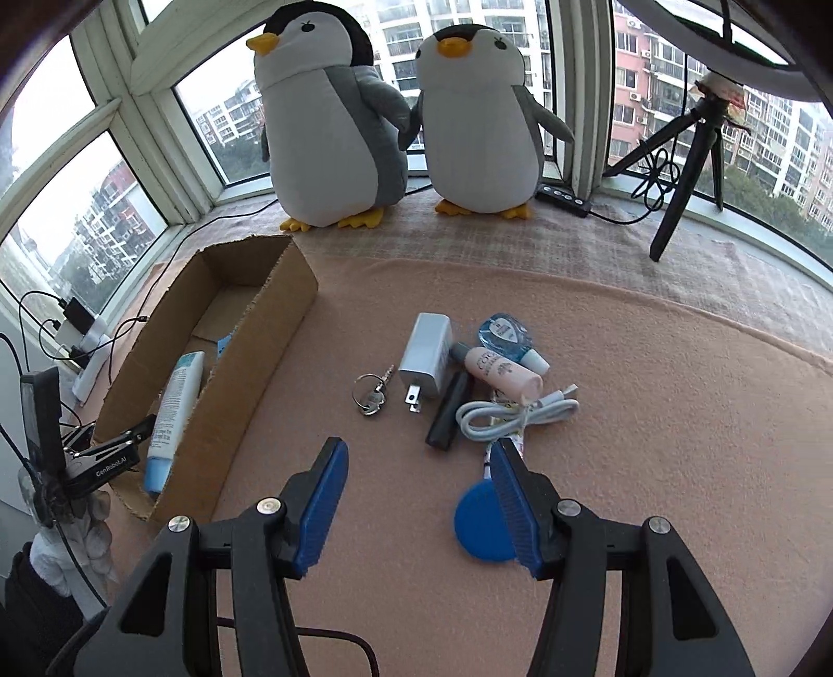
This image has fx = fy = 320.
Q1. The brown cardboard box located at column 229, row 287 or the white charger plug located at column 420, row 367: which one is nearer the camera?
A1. white charger plug

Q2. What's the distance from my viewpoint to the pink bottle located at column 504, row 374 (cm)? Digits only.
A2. 18

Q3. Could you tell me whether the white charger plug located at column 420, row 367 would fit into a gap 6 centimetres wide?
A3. yes

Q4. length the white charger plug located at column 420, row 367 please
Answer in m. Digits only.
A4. 0.07

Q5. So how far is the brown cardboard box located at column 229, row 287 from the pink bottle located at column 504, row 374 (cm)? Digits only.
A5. 33

